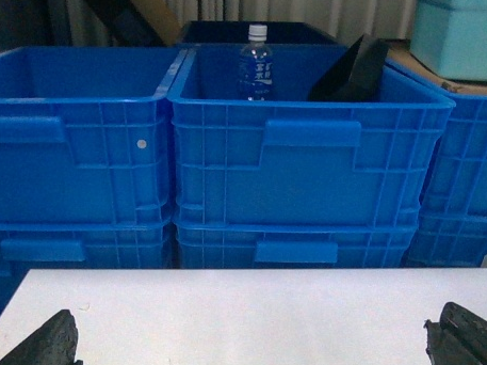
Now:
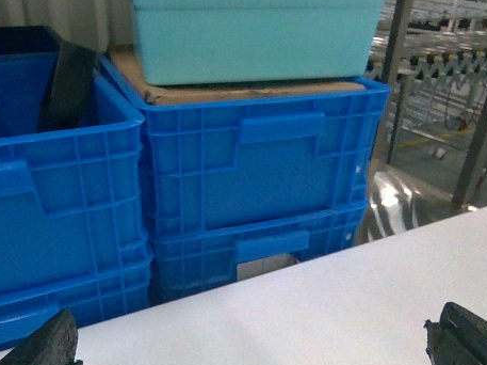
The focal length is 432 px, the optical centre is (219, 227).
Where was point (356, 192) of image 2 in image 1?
out of view
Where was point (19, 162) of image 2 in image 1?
[356, 123]
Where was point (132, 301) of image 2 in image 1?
[389, 259]
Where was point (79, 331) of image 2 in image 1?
[346, 270]
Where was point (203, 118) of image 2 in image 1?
out of view
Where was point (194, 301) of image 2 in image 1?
[447, 273]
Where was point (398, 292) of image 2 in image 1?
out of view
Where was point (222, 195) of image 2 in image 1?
out of view
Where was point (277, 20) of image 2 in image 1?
out of view
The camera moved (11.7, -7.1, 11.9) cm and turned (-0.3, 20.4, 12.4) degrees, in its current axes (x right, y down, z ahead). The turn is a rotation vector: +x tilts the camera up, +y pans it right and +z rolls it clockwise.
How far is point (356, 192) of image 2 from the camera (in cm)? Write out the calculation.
In image 1: out of view, so can't triangulate
Depth by eye ~ 59.8 cm
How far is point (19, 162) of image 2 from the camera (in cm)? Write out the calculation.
In image 1: (356, 123)
Lens distortion: small
With the camera's turn undone = (356, 123) rotated by (0.3, -20.4, -12.4) degrees = (175, 115)
Shift in x = 175 - 19 = 156 px
Pixels from centre = 175 - 219 = -44 px
Depth = (focal length * move right - pixels from centre * move ahead) / shift = (432 * 11.7 - (-44) * 11.9) / 156 = (5054.4 - (-523.6)) / 156 = 5578 / 156 = 35.8 cm
